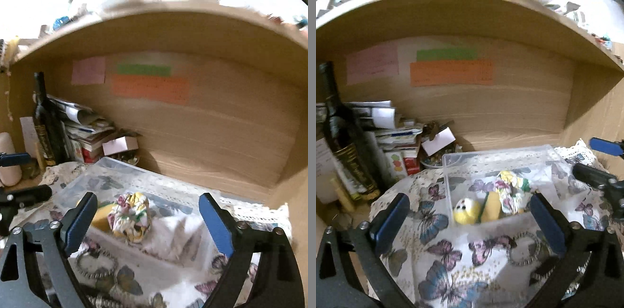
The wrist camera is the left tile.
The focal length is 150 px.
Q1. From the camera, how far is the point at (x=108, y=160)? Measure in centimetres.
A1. about 31.8 cm

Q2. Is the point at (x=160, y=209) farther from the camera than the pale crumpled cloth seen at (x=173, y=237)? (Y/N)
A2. Y

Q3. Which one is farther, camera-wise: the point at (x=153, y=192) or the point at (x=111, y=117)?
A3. the point at (x=111, y=117)

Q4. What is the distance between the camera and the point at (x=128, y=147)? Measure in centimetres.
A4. about 35.7 cm

